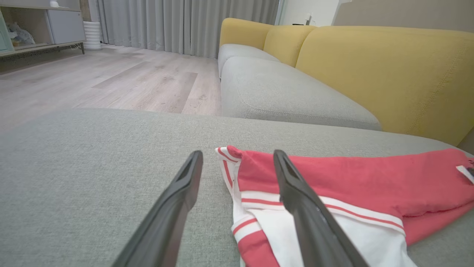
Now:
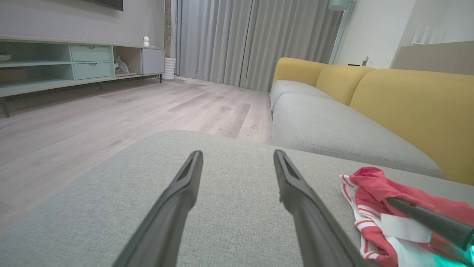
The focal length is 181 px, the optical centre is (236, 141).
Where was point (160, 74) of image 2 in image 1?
[80, 43]
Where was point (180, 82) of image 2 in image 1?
[109, 52]
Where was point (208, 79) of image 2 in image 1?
[145, 46]
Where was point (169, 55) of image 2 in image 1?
[88, 18]
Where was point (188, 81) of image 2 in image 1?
[120, 50]
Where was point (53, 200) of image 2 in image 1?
out of view
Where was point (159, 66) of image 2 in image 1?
[77, 33]
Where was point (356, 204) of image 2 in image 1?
hidden
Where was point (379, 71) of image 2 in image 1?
[321, 29]
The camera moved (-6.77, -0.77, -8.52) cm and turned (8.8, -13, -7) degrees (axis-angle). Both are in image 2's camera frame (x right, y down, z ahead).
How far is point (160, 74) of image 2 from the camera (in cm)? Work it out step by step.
Match in image 1: (80, 43)
Lens distortion: too large to triangulate
Depth ≈ 270.4 cm
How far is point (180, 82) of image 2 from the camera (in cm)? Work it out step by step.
Match in image 1: (109, 52)
Lens distortion: small
Without the rotation = (109, 52) rotated by (-8.8, 13, 7) degrees = (176, 82)
Shift in x = 176 - 180 = -4 px, too small to triangulate
Depth ≈ 305.9 cm
